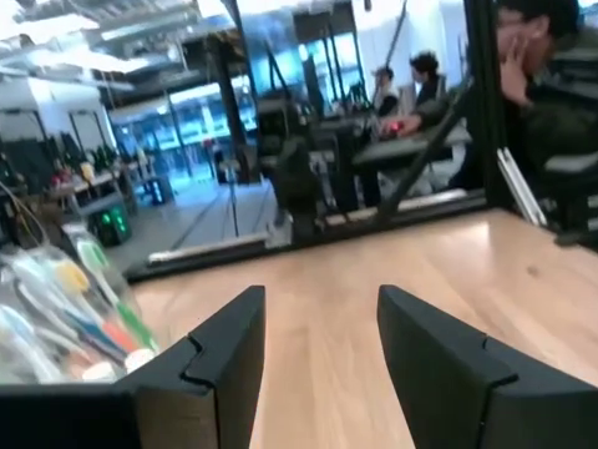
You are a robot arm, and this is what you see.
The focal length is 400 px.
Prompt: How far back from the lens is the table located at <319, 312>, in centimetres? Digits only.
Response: 51.5

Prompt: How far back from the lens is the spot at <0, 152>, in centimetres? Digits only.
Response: 401.5

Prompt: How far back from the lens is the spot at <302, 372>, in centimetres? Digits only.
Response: 40.6

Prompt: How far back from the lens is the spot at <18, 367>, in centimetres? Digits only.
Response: 24.2

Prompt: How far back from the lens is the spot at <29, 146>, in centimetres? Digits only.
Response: 424.3

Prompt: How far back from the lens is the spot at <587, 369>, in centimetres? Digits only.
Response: 32.8

